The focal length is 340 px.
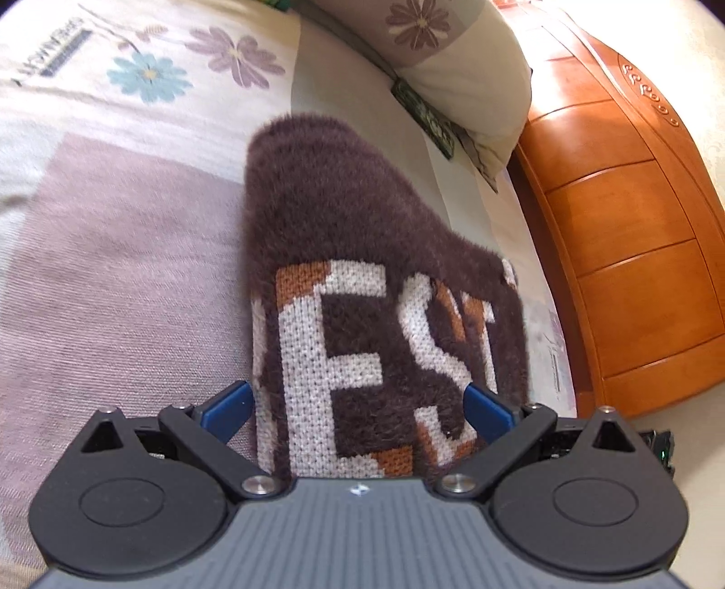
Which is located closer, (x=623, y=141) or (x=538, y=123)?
(x=623, y=141)

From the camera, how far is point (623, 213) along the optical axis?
637 mm

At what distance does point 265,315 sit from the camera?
14.7 centimetres

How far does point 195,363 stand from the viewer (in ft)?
0.501

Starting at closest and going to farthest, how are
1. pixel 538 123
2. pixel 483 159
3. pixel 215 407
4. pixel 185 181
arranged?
1. pixel 215 407
2. pixel 185 181
3. pixel 483 159
4. pixel 538 123

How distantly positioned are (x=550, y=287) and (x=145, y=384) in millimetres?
839

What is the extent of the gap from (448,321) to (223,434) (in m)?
0.132

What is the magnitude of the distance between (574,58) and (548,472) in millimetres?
1337

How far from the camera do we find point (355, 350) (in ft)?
0.451

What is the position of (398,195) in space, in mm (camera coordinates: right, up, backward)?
(25, 68, -200)

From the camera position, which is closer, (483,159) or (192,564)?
(192,564)

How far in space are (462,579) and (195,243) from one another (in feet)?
0.622

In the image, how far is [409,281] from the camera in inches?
6.86

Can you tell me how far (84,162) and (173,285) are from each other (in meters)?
0.096

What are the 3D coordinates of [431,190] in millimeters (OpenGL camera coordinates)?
(94, 149, -416)

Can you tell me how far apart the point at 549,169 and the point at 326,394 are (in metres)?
0.945

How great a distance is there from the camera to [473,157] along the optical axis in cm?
60.6

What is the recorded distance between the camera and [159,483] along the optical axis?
0.178ft

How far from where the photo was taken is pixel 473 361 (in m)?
0.196

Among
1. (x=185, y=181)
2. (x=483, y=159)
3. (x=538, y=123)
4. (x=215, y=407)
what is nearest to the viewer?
(x=215, y=407)

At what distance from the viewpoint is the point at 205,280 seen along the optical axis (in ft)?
0.561

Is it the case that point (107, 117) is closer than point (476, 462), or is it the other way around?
point (476, 462)

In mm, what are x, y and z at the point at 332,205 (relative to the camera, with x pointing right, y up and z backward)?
(-12, 48, -159)
